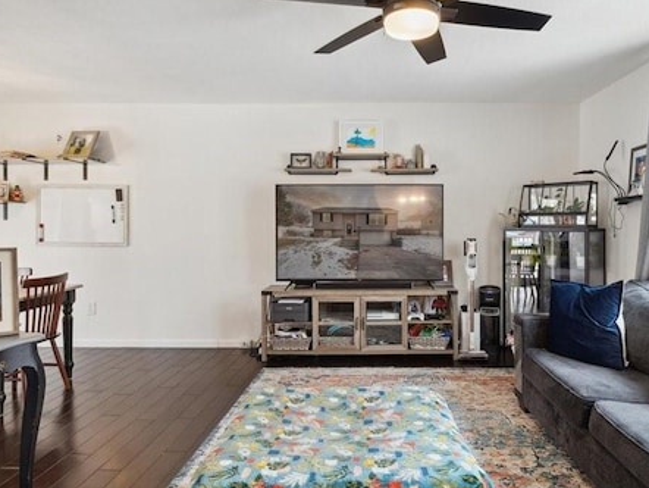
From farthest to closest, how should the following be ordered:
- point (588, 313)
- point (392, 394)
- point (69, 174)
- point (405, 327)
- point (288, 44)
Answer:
point (69, 174) > point (405, 327) > point (288, 44) > point (588, 313) > point (392, 394)

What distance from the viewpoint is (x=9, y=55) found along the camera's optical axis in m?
3.78

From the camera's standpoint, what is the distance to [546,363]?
8.48ft

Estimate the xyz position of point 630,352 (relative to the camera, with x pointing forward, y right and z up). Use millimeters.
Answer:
(2609, 1773, -624)

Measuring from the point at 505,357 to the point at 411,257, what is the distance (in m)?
1.28

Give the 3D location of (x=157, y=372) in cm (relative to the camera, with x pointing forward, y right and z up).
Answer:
(414, -138, -108)

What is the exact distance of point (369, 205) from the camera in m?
4.68

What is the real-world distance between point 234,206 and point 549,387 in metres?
3.49

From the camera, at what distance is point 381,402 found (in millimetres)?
2097

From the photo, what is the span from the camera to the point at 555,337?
9.17ft

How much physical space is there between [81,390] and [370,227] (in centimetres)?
275

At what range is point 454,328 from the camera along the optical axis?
4275 millimetres

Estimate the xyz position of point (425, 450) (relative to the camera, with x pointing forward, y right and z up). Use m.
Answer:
(1.61, 0.35, -0.71)

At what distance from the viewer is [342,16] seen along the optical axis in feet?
9.53

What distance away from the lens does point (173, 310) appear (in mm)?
5020

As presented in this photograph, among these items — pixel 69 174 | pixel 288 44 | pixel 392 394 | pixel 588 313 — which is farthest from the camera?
pixel 69 174

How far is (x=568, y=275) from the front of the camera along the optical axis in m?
4.23

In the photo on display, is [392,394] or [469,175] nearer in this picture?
[392,394]

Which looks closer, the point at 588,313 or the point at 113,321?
the point at 588,313

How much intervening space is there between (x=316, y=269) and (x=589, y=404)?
9.79 ft

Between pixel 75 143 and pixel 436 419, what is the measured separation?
454 cm

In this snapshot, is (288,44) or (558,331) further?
(288,44)

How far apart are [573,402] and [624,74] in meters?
3.04
